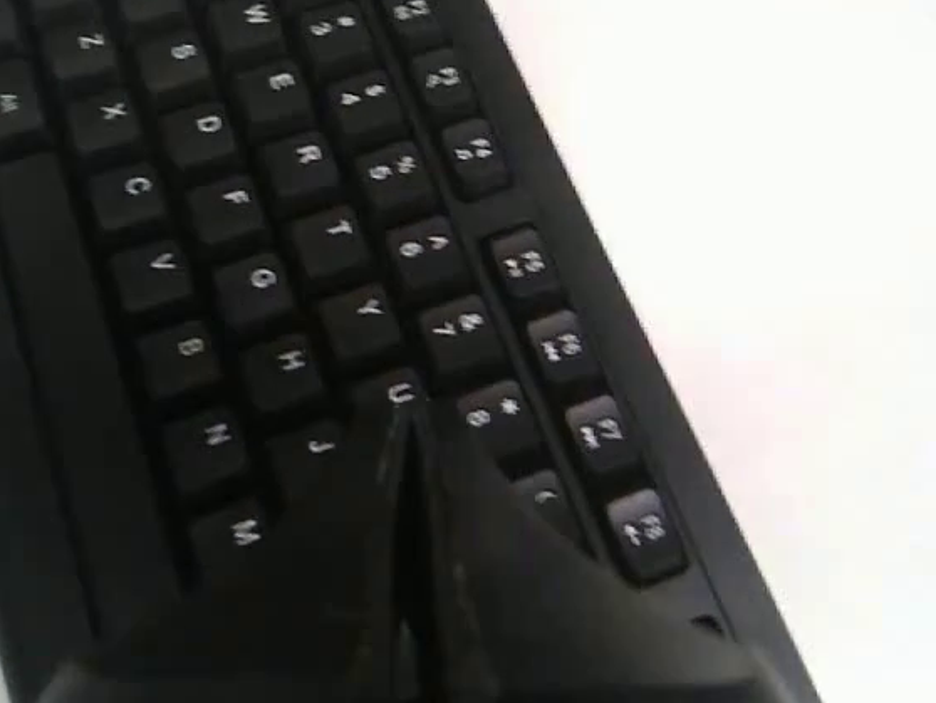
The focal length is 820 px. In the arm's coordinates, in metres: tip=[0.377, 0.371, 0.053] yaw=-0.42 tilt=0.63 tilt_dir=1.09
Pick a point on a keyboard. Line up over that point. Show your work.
Keyboard: at (237, 190)
Going straight down, the gripper lands at: (392, 504)
Gap right in the picture ≈ -0.035 m
Gap up in the picture ≈ 0.066 m
Picture right, in the arm's axes = (cos(yaw), sin(yaw)) = (cos(-0.42), sin(-0.42)) = (0.913, -0.408)
Picture up, in the arm's axes = (-sin(yaw), cos(yaw)) = (0.408, 0.913)
Move = gap right × picture right + gap up × picture up = -0.035 × (0.913, -0.408) + 0.066 × (0.408, 0.913) = (-0.005, 0.075) m
New position = tip + move = (0.377, 0.371) + (-0.005, 0.075) = (0.372, 0.446) m
Distance to move = √((-0.005)² + 0.075²) = 0.075 m
Lined up before moving (within 0.02 m)? 0.075 ≥ 0.02, so no
